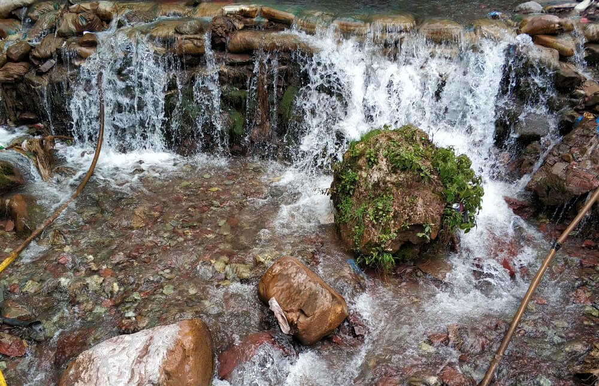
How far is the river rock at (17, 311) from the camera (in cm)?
402.7
